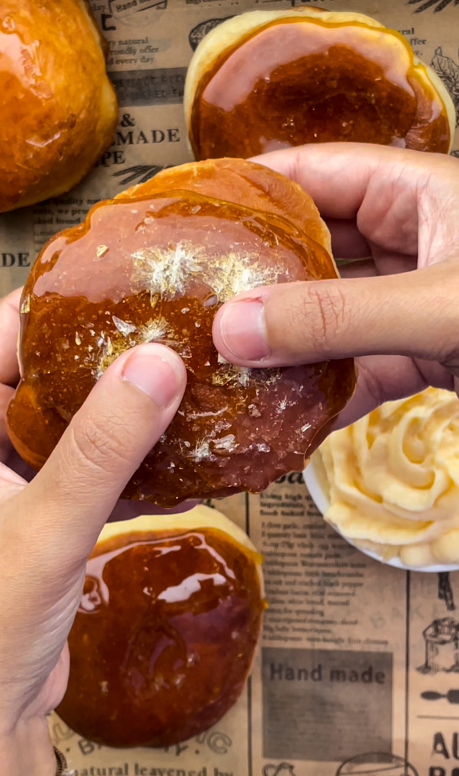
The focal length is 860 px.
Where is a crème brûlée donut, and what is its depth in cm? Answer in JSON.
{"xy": [176, 308], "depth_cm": 22.1}
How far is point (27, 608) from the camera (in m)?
0.224
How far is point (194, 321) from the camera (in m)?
0.221
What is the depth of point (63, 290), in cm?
22.5
